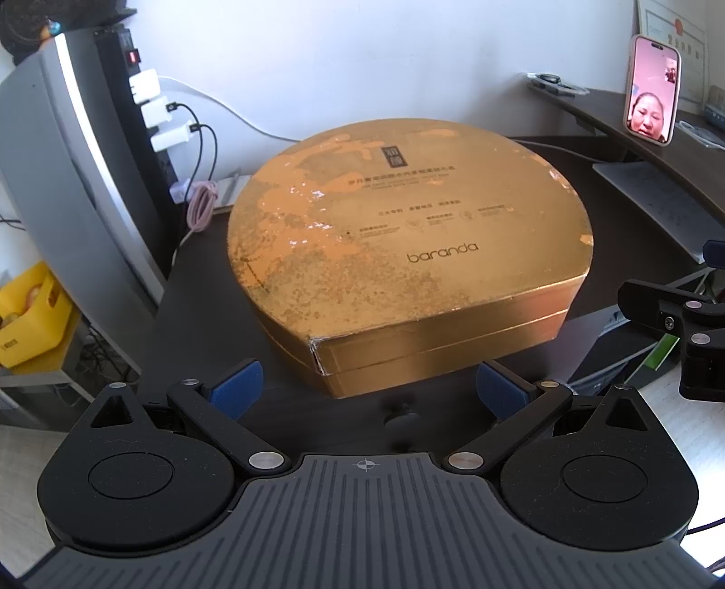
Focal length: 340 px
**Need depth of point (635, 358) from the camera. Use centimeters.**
59.9 centimeters

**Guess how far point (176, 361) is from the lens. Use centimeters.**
32.8 centimeters

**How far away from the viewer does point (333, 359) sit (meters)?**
0.240 meters

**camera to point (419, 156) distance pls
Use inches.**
14.0 inches

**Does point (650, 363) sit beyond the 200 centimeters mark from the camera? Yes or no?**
no

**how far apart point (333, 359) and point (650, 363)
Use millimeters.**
987 millimeters

